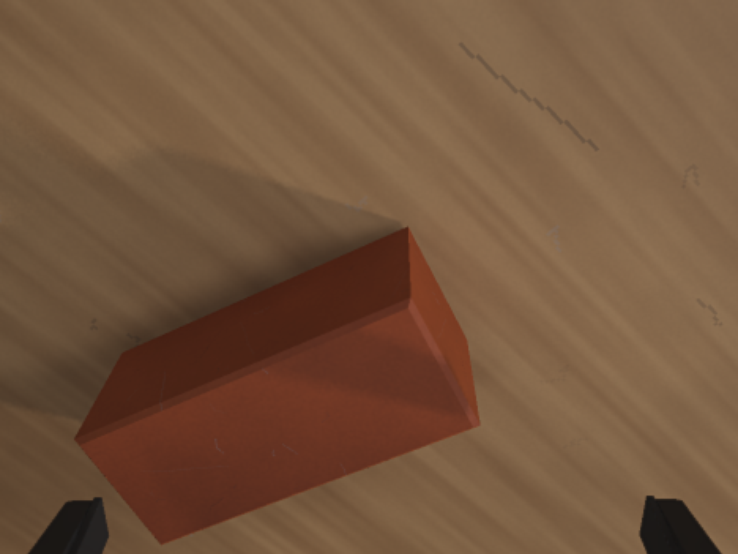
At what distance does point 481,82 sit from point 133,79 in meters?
0.064

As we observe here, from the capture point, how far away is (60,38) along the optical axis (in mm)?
141

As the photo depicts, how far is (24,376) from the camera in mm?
176

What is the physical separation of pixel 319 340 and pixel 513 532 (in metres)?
0.090

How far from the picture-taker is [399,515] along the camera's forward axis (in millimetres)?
192

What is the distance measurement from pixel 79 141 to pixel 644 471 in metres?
0.142

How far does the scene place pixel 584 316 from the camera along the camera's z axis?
16.5cm

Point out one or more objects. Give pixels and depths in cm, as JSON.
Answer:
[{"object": "block", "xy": [284, 392], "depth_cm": 13.8}]

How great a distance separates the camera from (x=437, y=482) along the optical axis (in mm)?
186

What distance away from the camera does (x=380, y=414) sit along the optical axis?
0.140 m

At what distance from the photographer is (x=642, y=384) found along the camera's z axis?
17.2cm

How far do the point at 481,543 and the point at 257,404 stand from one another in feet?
0.277

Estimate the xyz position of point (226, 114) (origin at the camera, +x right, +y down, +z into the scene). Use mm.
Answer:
(-27, -30, 147)

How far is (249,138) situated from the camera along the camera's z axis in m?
0.149

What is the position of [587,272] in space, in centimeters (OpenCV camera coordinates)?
(4.4, -0.1, 16.0)
